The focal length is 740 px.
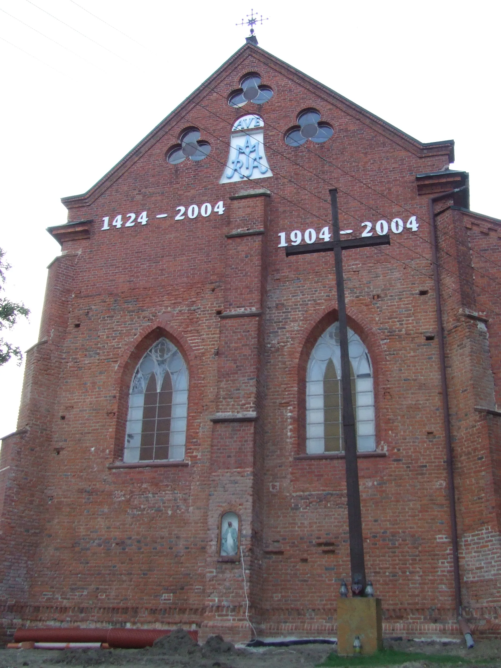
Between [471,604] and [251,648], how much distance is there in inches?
141

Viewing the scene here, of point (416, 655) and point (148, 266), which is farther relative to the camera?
point (148, 266)

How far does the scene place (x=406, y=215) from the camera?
50.0 ft

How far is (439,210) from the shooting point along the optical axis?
15117 mm

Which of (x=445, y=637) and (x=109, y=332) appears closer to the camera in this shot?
(x=445, y=637)

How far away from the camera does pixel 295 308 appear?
14961mm

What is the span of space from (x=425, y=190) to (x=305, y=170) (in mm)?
2656

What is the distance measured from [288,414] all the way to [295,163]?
19.2 feet

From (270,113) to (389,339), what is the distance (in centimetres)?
654

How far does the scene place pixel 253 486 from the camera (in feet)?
42.7

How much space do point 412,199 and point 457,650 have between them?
862 centimetres

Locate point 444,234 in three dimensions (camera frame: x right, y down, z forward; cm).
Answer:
(385, -199, 1480)

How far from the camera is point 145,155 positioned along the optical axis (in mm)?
17906

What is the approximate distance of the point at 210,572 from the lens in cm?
1253

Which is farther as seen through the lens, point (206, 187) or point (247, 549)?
point (206, 187)

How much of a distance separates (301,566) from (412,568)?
1.88 m

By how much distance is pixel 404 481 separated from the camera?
13.0 metres

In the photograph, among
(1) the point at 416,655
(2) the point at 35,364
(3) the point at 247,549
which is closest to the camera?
(1) the point at 416,655

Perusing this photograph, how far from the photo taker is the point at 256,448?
1339 cm

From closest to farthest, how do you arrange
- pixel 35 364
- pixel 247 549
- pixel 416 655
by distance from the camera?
1. pixel 416 655
2. pixel 247 549
3. pixel 35 364

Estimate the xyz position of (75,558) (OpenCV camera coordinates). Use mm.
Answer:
(-3275, 4200, 13914)

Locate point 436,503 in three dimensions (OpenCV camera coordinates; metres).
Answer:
(3.19, 2.90, 12.74)

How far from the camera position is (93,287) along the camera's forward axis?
16453 millimetres
